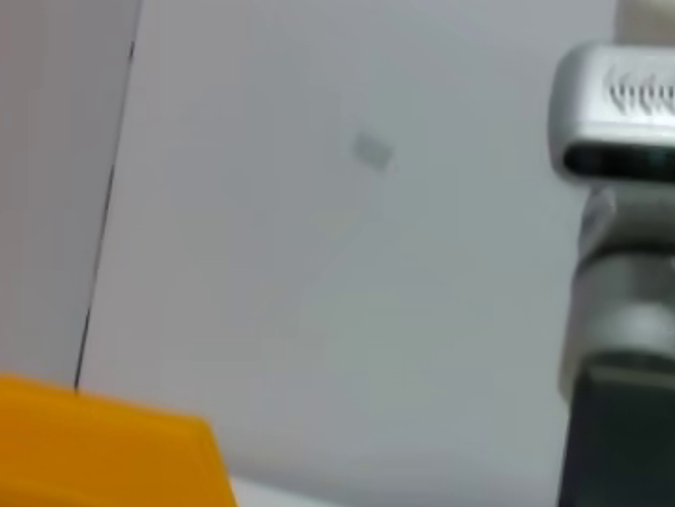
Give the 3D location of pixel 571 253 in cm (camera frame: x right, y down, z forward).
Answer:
(17.0, 0.0, 82.8)

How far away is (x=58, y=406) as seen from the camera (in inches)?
22.27

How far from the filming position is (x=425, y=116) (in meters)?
0.837

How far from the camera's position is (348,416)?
86.2 centimetres

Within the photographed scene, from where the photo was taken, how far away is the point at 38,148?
30.09 inches

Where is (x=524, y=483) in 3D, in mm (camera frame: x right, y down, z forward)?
(139, 171, 845)

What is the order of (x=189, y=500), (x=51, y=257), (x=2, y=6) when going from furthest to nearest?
(x=51, y=257) > (x=2, y=6) > (x=189, y=500)

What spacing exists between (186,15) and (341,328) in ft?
0.859

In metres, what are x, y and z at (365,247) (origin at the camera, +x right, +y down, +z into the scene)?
(0.021, -0.004, 0.851)

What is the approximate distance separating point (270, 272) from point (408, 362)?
12.5 cm

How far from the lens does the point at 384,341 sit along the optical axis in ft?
2.802

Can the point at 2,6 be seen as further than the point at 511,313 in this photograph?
No

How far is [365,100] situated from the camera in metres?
0.842

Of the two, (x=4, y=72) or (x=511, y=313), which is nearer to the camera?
(x=4, y=72)

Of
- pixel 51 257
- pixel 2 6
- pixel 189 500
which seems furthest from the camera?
pixel 51 257

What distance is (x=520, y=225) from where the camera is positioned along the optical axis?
0.832 m

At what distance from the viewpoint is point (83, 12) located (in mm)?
786

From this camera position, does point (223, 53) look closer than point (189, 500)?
No

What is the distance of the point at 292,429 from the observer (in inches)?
34.28

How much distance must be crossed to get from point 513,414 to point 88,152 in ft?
1.205

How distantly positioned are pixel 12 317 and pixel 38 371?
70 mm

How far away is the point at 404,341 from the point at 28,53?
0.335 meters

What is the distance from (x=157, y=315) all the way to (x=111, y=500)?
0.327m
